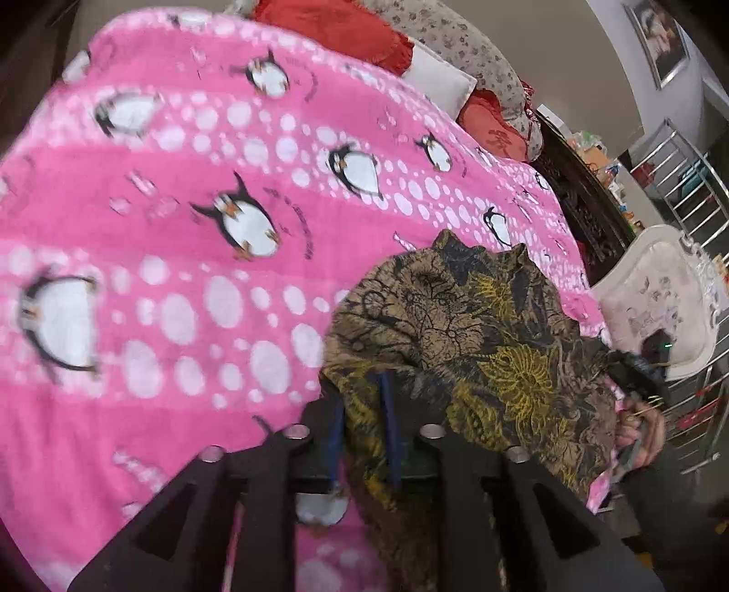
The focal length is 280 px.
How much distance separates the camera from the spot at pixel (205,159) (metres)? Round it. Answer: Around 0.13 m
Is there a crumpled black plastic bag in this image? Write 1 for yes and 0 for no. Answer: 0
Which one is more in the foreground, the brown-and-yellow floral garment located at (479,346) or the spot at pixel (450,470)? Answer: The spot at pixel (450,470)
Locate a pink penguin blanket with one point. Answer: (182,228)
